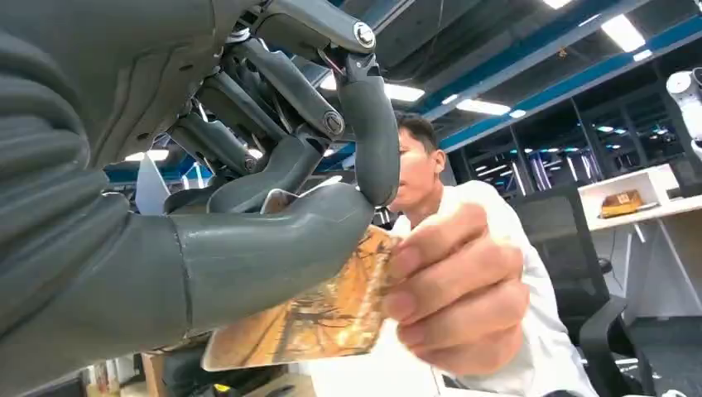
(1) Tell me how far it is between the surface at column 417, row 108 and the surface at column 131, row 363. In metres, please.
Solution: Close to 3.039 metres.
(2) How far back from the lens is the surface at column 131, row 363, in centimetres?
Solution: Somewhere near 103.0 centimetres.
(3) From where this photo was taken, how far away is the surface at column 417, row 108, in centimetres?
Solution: 343.8 centimetres or so.
